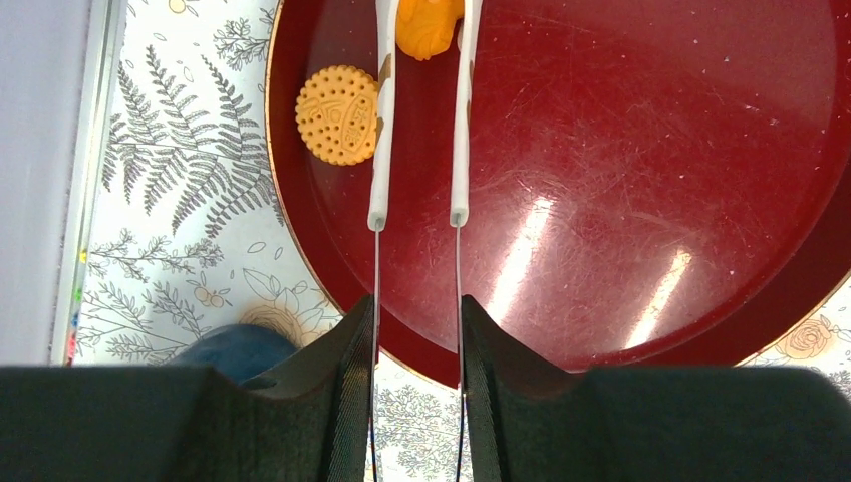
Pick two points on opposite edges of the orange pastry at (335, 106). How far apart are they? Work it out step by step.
Physical size ≈ 4.7 cm
Endpoints: (334, 163), (337, 66)
Size in pixels = √((337 − 334)² + (163 − 66)²) = 97 px
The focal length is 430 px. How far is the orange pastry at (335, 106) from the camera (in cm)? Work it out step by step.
Distance from the camera = focal length × physical size ÷ size in pixels = 430 × 4.7 ÷ 97 = 20.8 cm
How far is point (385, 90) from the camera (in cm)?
15.9
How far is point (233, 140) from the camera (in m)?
0.236
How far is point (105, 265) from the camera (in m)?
0.263
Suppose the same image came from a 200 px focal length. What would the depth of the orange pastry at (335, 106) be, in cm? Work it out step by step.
Distance from the camera = focal length × physical size ÷ size in pixels = 200 × 4.7 ÷ 97 = 9.7 cm
